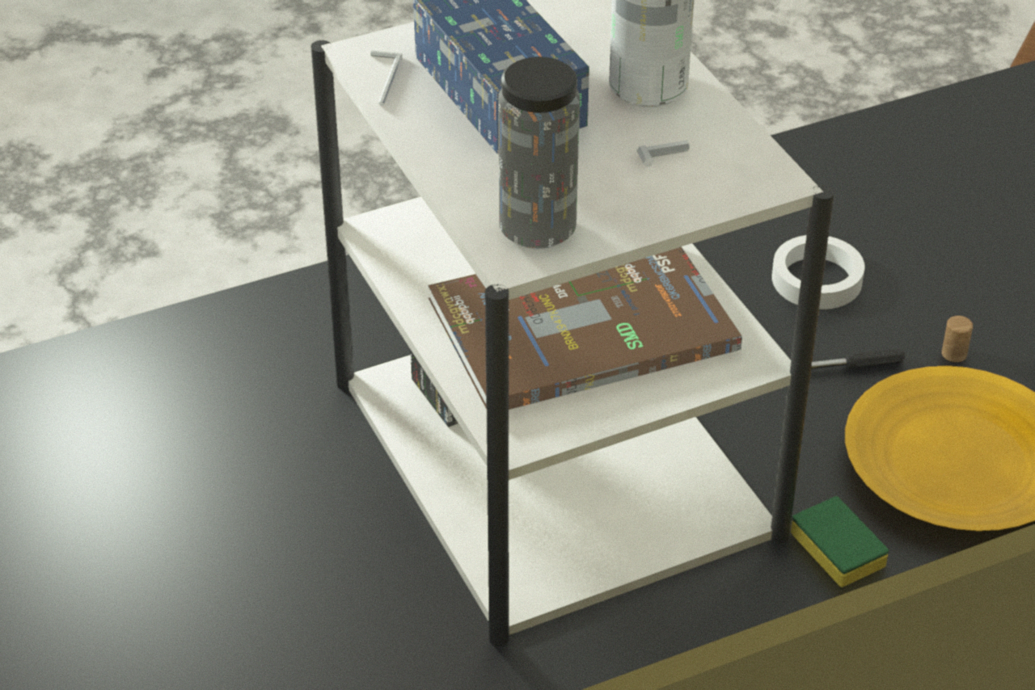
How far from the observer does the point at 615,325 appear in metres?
1.938

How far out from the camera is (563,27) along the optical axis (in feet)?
6.431

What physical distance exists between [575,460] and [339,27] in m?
2.399

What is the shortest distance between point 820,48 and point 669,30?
256.4cm

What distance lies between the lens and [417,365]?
7.152ft

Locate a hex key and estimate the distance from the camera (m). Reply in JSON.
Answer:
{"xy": [661, 151], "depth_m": 1.808}

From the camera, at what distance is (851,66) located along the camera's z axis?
4252mm

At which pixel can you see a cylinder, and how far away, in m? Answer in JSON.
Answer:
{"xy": [956, 338], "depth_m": 2.231}

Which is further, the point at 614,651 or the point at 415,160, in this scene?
the point at 614,651

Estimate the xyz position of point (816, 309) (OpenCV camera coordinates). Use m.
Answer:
(0.265, -0.032, 1.855)

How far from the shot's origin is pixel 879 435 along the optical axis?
215.7 centimetres

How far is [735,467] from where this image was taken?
213.6cm

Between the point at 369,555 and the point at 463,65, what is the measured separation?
1.681 ft

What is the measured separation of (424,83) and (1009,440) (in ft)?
2.401

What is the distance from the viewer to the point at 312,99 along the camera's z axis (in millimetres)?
4163

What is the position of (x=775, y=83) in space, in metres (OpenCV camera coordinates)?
(0.520, -0.526, 4.207)

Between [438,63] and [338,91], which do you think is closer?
[438,63]

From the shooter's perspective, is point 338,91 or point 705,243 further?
point 338,91

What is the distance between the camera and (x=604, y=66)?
6.277 feet
